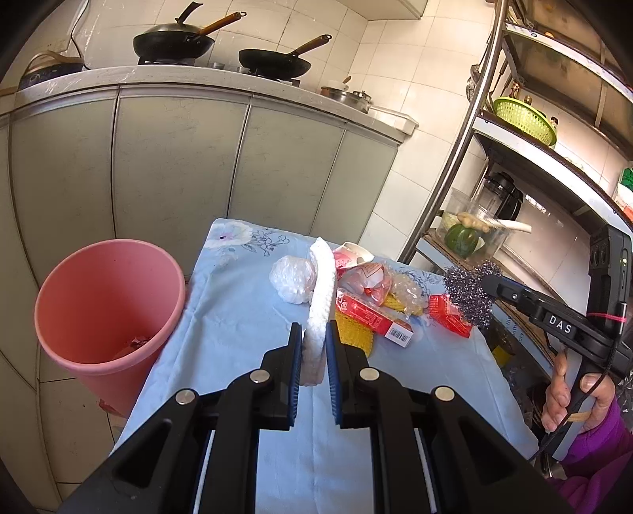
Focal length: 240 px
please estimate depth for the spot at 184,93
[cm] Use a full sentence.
The depth of the spot at 184,93 is 45.8 cm.

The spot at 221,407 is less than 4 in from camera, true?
yes

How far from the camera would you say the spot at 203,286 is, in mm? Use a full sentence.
The distance between the lens and the spot at 203,286 is 283 mm.

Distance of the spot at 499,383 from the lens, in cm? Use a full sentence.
From where the picture was taken, the spot at 499,383 is about 30.0 cm away.

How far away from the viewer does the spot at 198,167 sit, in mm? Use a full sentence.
The spot at 198,167 is at a depth of 629 mm.

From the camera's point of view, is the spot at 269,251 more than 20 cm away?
yes

